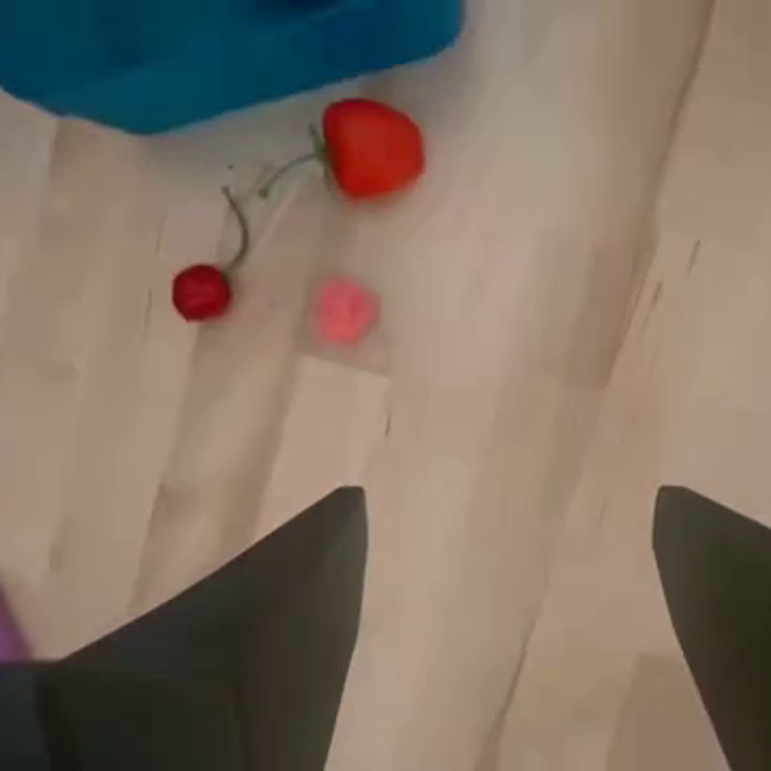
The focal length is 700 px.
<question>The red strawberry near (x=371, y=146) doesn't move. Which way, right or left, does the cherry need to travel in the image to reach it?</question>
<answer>Right</answer>
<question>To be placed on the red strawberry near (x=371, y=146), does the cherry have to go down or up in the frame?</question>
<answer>Up</answer>
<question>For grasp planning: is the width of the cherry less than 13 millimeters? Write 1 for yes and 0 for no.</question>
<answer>0</answer>
